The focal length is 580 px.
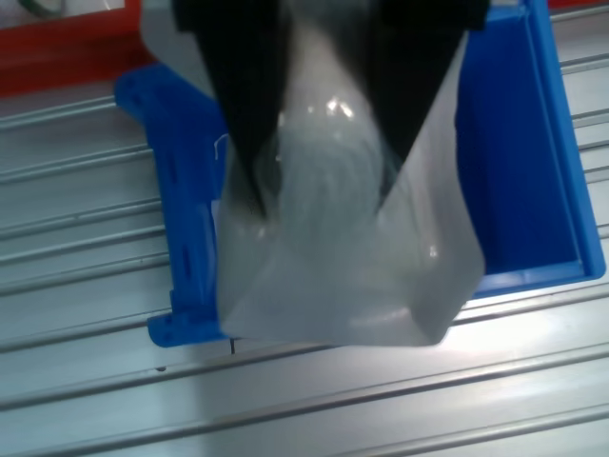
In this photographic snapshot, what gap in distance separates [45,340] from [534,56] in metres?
0.368

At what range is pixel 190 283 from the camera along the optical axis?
351mm

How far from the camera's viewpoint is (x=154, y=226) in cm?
42.3

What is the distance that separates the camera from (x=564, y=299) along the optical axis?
40.6 cm

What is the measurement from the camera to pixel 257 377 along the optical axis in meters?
0.410

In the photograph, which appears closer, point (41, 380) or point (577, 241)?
point (577, 241)

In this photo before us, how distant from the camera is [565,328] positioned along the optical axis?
405mm

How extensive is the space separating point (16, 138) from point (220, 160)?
0.500 ft

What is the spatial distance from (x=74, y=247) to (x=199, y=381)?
13.3 centimetres

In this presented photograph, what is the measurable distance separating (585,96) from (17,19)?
418 mm

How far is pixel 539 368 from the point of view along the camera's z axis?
40.3 centimetres

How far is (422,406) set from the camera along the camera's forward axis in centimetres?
40.4

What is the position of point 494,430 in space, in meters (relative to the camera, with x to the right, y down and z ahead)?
(0.130, 0.143, 0.401)

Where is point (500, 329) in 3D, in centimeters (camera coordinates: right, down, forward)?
(13.6, 7.5, 40.7)

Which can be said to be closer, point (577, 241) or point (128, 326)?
point (577, 241)

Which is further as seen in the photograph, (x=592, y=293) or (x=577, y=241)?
(x=592, y=293)

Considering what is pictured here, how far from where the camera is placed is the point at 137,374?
414mm

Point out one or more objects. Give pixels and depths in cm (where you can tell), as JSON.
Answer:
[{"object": "bandage", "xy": [352, 276]}, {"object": "blue box", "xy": [532, 142], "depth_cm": 32.0}]
